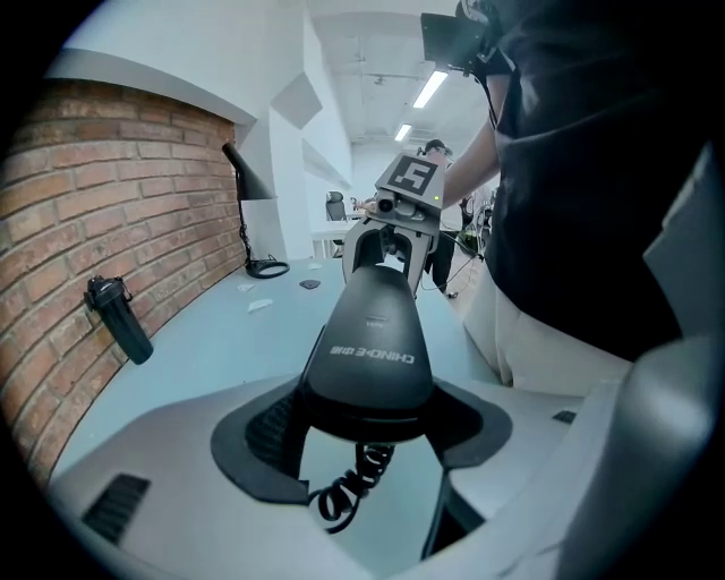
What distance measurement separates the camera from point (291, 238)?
849mm

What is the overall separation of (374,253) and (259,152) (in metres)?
0.777

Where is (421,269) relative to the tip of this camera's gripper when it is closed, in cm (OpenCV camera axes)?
(6.3, -7.6, 8.0)

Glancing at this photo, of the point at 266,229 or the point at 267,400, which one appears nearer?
the point at 267,400

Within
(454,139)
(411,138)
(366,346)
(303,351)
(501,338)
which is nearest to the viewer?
(366,346)

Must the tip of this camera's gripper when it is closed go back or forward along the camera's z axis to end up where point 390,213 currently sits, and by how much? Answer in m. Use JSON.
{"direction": "forward", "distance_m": 0.104}

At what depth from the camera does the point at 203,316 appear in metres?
0.378

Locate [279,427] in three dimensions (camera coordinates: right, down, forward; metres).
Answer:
(-0.042, 0.072, 0.069)

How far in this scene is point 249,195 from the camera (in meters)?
0.458

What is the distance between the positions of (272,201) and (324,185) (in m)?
1.973

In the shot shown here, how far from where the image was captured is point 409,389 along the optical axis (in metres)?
0.081

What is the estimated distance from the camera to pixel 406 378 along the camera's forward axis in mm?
85

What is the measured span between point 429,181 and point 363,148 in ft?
18.060

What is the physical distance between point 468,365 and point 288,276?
23.22 inches

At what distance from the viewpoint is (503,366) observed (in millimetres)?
207

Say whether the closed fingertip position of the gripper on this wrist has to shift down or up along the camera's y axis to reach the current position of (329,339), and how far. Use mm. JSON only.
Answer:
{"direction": "up", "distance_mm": 22}

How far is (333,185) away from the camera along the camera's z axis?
9.338ft

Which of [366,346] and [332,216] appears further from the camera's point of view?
[332,216]

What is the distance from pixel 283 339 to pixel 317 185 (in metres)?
2.235

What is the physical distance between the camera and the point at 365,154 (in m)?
4.164

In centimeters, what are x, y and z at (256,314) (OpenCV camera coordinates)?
(-26.5, 6.6, 39.5)

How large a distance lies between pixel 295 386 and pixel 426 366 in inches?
3.07

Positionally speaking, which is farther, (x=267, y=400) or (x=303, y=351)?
(x=303, y=351)

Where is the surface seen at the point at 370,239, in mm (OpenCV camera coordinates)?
(15, -70, 239)

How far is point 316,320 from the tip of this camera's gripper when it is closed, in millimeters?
290

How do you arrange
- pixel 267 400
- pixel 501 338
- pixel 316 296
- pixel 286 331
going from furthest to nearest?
pixel 316 296
pixel 286 331
pixel 501 338
pixel 267 400

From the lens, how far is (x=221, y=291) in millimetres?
504
